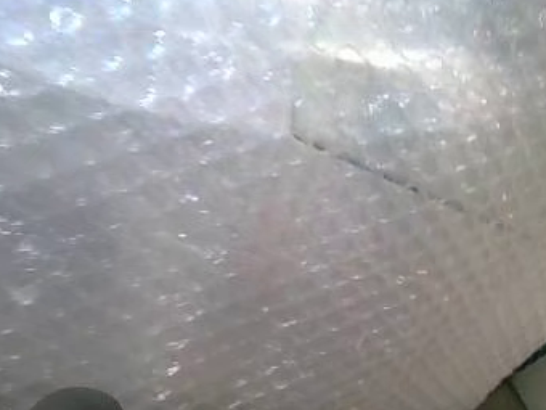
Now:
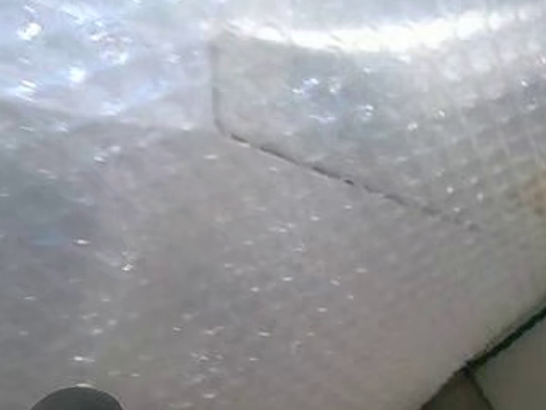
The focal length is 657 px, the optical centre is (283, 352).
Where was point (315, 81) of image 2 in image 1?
[387, 96]
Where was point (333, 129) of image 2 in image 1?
[401, 139]
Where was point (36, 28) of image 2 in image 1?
[160, 49]
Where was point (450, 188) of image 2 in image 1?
[504, 196]
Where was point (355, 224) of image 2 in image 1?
[415, 226]
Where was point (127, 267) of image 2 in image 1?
[217, 261]
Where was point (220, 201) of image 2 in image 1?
[299, 202]
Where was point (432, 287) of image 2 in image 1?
[480, 288]
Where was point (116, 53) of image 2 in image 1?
[222, 71]
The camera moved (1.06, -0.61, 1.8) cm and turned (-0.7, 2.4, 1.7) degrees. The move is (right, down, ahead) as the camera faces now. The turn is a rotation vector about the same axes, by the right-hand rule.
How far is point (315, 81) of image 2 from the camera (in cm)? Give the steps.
Match in image 1: (387, 96)
Lens distortion: small
Corrected for the turn = (387, 96) rotated by (0.7, -2.4, -1.7) degrees = (352, 86)
Shift in x = 352 − 315 = 37 px
Pixels from centre = 352 − 283 = 69 px
Depth = (focal length × move right − pixels from centre × move ahead) / shift = (657 × 1.06 − 69 × 1.8) / 37 = (696.42 − 124.2) / 37 = 572.22 / 37 = 15.5 cm
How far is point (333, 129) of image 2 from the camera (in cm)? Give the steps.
Match in image 1: (401, 139)
Lens distortion: small
Corrected for the turn = (401, 139) rotated by (0.7, -2.4, -1.7) degrees = (367, 128)
Shift in x = 367 − 333 = 34 px
Pixels from centre = 367 − 283 = 84 px
Depth = (focal length × move right − pixels from centre × move ahead) / shift = (657 × 1.06 − 84 × 1.8) / 34 = (696.42 − 151.2) / 34 = 545.22 / 34 = 16.0 cm
